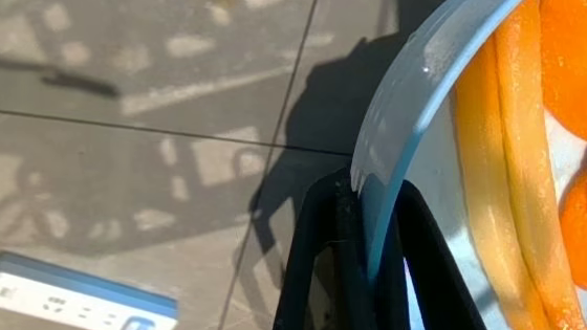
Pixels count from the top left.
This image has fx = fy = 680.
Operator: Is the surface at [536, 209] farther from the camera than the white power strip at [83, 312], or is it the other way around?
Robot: The white power strip at [83, 312].
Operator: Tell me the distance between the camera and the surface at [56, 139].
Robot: Roughly 67.3 cm.
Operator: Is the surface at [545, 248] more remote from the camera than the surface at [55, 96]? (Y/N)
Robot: N.
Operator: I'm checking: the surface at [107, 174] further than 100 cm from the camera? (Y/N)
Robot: N.
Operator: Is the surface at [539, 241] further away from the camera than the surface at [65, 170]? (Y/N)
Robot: N.
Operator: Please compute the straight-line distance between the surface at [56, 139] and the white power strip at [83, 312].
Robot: Roughly 21.9 cm.
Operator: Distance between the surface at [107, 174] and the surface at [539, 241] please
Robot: Roughly 62.0 cm.
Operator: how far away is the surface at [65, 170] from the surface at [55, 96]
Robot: Roughly 8.6 cm.
